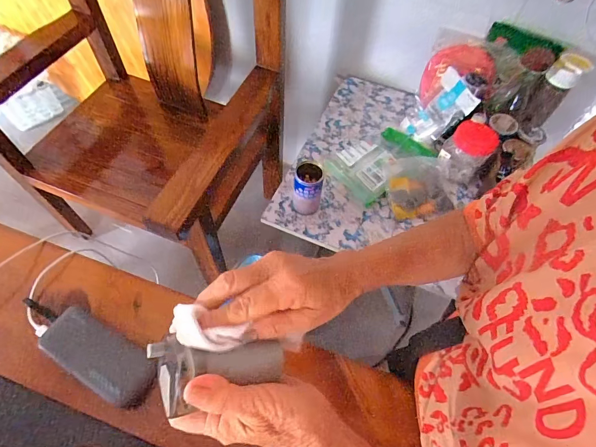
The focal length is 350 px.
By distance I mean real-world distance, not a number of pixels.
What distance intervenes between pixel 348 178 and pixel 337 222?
0.382 ft

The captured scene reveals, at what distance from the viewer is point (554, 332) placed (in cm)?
23.2

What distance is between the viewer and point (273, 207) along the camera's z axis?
32.88 inches

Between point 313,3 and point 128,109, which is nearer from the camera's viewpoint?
point 313,3

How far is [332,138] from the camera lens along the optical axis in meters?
0.970

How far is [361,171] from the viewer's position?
2.792 feet

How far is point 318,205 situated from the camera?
815 millimetres

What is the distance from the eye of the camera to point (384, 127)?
1.005 m

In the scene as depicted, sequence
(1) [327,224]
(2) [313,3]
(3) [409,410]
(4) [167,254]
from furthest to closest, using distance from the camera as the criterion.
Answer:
(4) [167,254], (2) [313,3], (1) [327,224], (3) [409,410]

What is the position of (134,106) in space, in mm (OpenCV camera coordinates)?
(-518, -371, 1103)

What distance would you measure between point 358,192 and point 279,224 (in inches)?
8.14

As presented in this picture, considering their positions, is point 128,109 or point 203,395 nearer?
point 203,395

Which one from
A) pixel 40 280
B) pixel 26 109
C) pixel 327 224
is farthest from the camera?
pixel 26 109

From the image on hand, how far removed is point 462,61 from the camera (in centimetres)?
95.4

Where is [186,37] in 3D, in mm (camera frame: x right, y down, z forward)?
(-315, -525, 985)

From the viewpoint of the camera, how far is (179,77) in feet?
3.575

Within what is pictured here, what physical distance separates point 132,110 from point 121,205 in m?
0.339

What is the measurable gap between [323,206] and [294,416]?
627mm

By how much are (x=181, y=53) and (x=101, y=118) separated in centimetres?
34.7

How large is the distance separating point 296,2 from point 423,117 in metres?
0.436

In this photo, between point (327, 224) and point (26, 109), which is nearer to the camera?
point (327, 224)

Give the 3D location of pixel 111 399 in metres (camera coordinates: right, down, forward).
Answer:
(-0.232, 0.219, 0.436)

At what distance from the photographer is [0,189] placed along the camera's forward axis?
1488mm
